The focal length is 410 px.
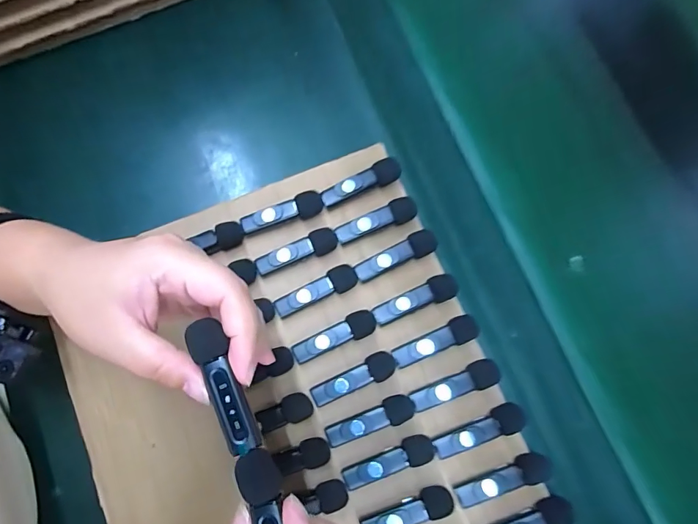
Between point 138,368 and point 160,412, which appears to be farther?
point 160,412

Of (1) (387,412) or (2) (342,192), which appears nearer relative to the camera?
(1) (387,412)

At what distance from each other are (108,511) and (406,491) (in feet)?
0.696

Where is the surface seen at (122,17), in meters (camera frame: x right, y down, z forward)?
(-0.204, -0.217, 0.366)

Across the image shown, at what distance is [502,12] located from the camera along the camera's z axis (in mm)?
581

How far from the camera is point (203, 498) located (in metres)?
0.266

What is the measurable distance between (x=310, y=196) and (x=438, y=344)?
14.8cm

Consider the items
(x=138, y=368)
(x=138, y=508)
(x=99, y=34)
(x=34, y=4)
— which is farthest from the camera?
(x=99, y=34)

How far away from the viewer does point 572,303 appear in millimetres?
371

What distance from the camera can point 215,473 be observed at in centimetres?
27.6

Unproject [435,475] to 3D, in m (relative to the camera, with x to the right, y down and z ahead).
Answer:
(0.061, 0.153, 0.292)

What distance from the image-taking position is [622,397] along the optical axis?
0.352 meters

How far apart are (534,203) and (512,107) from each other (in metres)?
0.101

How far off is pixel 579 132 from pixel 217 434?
0.414 meters

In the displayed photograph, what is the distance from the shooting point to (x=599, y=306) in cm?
37.2

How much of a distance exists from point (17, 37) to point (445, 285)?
408 mm

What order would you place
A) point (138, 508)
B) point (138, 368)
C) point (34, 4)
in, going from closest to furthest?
point (138, 368)
point (138, 508)
point (34, 4)

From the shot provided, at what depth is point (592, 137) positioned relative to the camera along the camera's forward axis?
41.8 cm

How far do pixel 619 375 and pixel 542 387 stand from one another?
8.5 cm

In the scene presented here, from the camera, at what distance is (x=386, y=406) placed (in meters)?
0.290

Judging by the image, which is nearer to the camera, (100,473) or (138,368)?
(138,368)

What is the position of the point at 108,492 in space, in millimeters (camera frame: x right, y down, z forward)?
(-172, 165, 263)

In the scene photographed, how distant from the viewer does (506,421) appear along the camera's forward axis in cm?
29.4
